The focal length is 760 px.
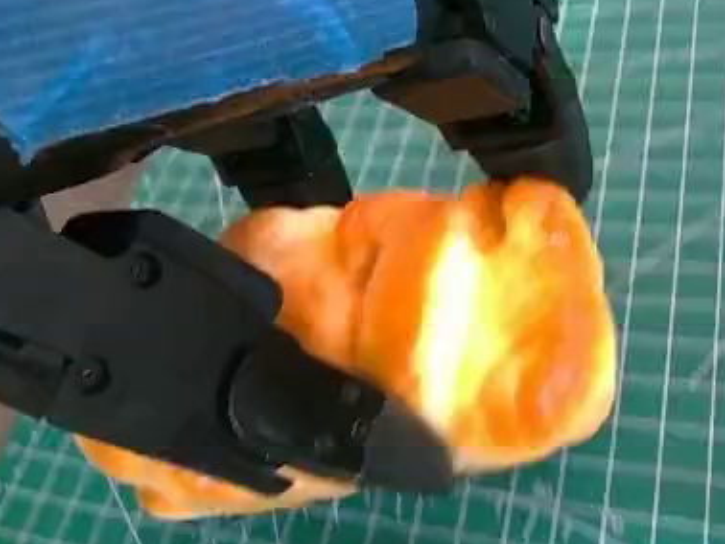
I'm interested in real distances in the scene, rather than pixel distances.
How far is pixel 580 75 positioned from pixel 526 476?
11.8 centimetres

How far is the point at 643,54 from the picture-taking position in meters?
0.209

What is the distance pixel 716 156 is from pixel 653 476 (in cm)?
8.5

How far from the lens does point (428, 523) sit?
0.529 ft

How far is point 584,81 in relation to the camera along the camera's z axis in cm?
21.2

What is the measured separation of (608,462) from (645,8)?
0.139 metres

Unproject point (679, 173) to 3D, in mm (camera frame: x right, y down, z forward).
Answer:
(81, -25, 185)

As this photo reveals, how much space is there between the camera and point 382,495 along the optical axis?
16.8 centimetres

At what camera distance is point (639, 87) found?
204 mm

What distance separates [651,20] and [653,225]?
0.074m

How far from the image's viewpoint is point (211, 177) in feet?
0.794

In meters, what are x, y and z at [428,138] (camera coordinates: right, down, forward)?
(0.020, -0.039, 0.220)

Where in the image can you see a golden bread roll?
[457,330]

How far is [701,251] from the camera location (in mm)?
172

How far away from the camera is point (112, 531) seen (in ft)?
0.610
